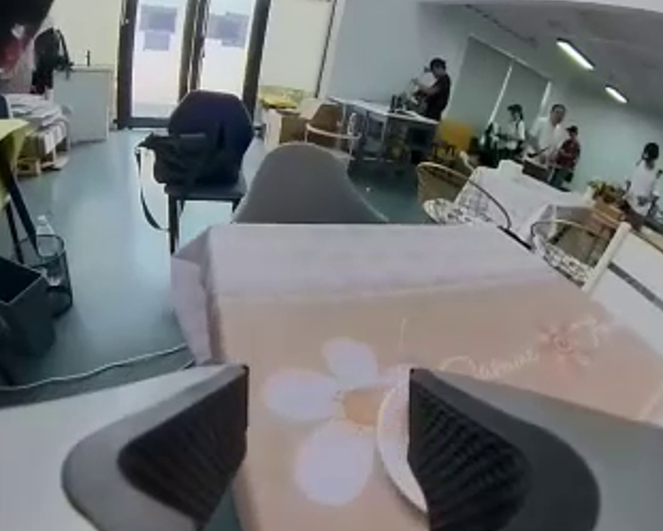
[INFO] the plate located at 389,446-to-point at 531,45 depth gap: 4.36m
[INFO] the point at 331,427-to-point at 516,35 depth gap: 4.06m
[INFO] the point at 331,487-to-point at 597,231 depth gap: 2.84m
